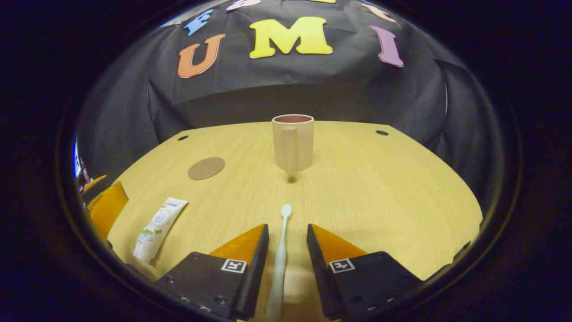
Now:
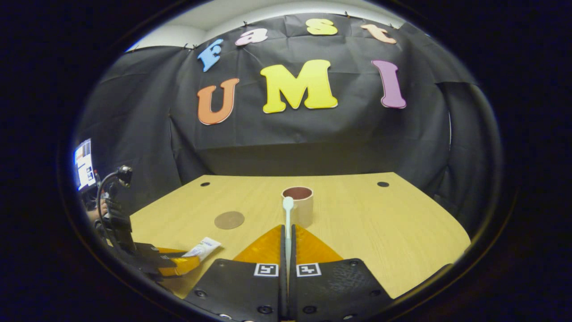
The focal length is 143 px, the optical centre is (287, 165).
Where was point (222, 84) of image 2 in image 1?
[207, 40]
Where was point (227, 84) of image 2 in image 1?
[212, 40]
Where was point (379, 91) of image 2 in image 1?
[377, 48]
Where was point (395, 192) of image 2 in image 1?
[396, 141]
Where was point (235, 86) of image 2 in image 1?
[221, 40]
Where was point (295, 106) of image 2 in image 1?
[285, 51]
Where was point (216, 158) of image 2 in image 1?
[195, 111]
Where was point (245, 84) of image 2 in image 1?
[232, 37]
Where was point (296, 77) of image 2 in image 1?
[288, 28]
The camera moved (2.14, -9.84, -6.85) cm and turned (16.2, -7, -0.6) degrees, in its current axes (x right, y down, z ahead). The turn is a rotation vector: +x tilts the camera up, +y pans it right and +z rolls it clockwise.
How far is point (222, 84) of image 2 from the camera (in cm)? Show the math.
In image 1: (207, 40)
Lens distortion: too large to triangulate
Depth by eye ≈ 67.0 cm
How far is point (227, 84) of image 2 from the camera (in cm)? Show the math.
In image 1: (212, 40)
Lens distortion: too large to triangulate
Depth by eye ≈ 66.5 cm
